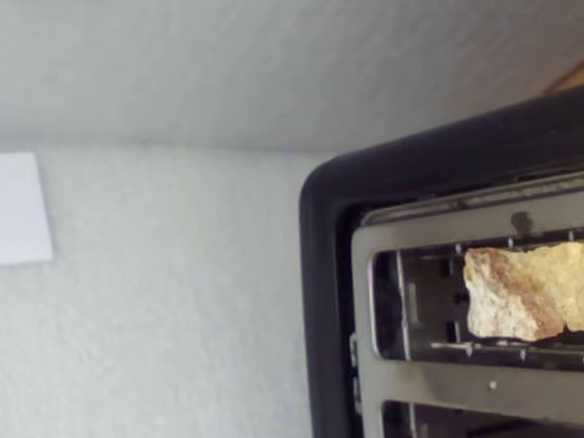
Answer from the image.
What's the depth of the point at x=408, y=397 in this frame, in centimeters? Roughly 38.0 centimeters.
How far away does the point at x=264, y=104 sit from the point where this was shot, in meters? Roughly 0.551 meters.
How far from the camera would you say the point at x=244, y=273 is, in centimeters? Roughly 55.1 centimeters.
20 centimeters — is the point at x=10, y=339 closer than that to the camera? No.
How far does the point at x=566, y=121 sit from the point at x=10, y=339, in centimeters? Roughly 32.3 centimeters.
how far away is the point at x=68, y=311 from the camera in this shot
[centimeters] Roughly 47.8 centimeters.
